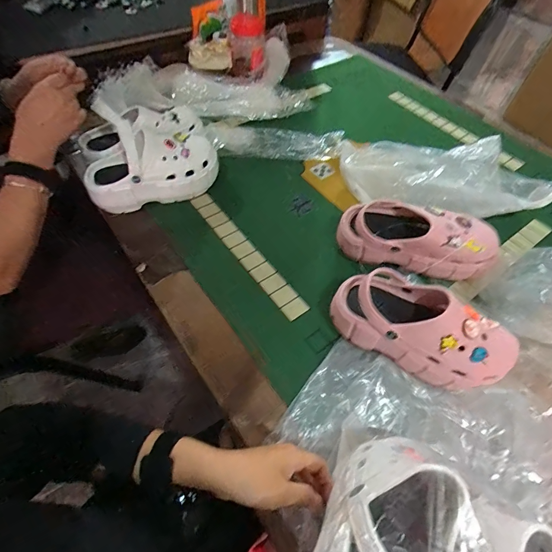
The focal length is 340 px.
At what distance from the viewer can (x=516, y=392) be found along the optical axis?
490mm

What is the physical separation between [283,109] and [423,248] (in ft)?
1.730

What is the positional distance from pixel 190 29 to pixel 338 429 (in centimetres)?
99.0

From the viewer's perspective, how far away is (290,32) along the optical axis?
1.033 meters

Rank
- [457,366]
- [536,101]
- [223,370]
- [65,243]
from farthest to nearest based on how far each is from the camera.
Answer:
[536,101] → [65,243] → [223,370] → [457,366]

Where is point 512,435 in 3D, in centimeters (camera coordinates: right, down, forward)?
(31.9, 21.5, 46.5)

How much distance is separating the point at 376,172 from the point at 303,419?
0.493 metres

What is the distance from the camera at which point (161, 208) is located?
2.186 ft

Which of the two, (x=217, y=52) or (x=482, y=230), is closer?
(x=482, y=230)

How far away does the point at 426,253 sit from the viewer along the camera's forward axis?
553mm

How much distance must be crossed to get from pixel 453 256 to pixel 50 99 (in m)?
0.661

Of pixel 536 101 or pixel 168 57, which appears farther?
pixel 536 101

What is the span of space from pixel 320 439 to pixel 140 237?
0.466 metres

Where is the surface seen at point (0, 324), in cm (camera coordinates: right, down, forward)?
(-54.5, 9.5, 67.9)

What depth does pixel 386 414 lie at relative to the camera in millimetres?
478

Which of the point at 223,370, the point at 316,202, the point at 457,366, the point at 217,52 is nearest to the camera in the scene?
the point at 457,366

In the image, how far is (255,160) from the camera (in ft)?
2.460

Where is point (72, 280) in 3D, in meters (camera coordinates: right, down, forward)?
(-0.379, 0.008, 0.641)

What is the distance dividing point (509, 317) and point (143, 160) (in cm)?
65.5

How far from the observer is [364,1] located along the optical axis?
2014 millimetres

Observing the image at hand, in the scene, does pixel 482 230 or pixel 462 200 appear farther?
pixel 462 200

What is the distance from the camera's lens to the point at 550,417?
465 mm

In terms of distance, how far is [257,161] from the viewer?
749 millimetres
